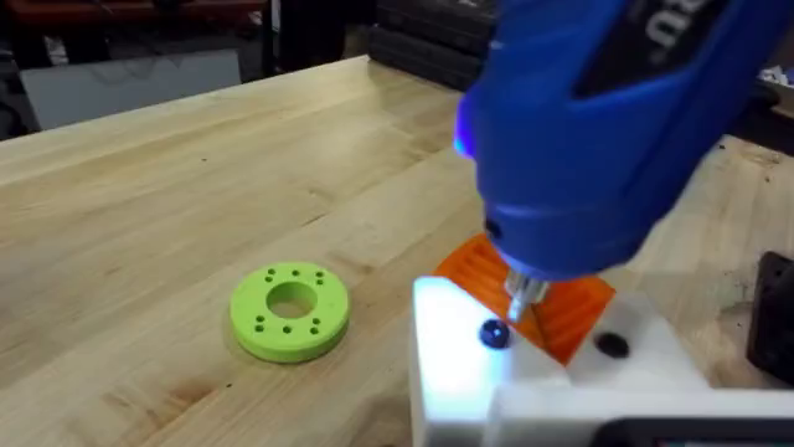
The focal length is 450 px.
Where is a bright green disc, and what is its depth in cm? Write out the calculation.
Location: (282, 339)
Edges: (230, 312), (349, 312)
Apparent size = 349 - 230 = 119 px
Real size: about 8.6 cm
Distance from the camera = focal length * real size / apparent size = 450 * 8.6 / 119 = 32.5 cm
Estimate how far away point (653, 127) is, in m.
0.093
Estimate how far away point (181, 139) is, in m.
0.541
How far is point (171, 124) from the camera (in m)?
0.568
